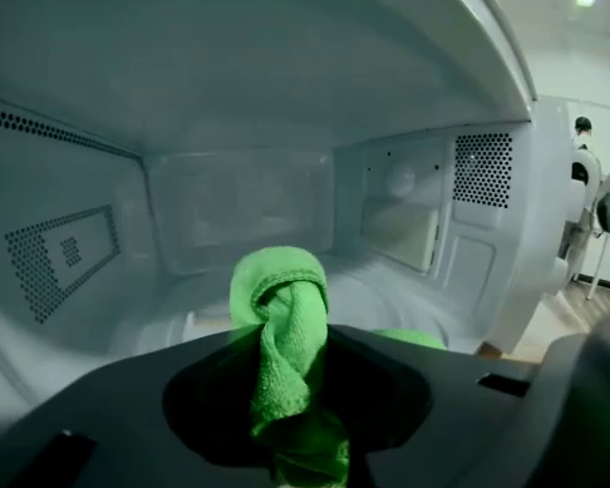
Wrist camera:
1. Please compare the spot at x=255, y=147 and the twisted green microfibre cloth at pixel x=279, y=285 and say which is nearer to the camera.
twisted green microfibre cloth at pixel x=279, y=285
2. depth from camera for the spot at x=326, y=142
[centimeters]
23.0
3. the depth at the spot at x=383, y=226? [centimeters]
23.0
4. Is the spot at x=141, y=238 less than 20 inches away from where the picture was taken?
yes
